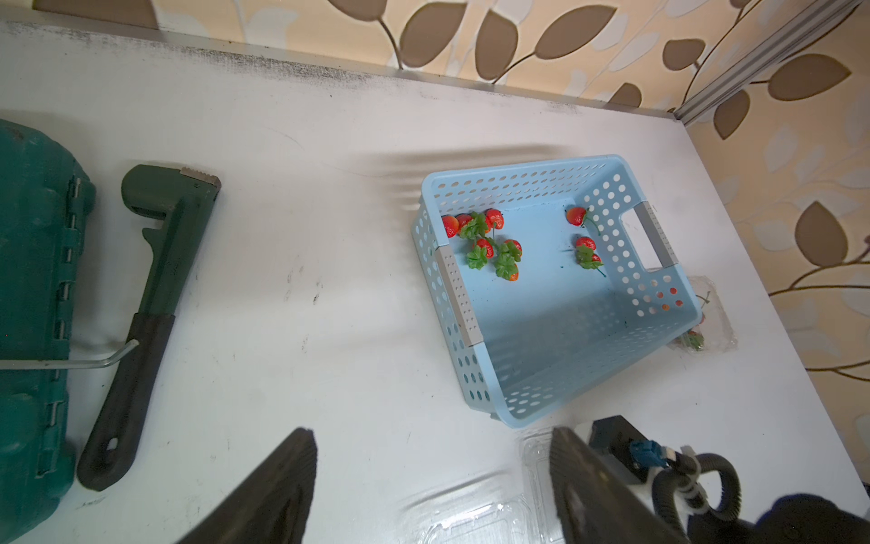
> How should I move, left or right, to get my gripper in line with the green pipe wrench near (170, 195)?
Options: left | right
left
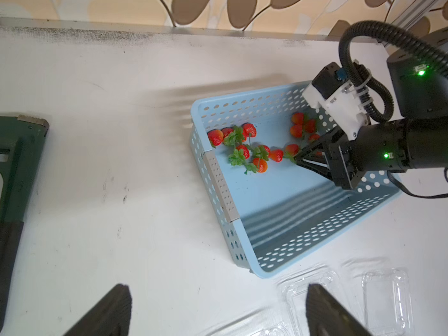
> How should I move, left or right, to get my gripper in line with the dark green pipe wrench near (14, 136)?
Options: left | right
left
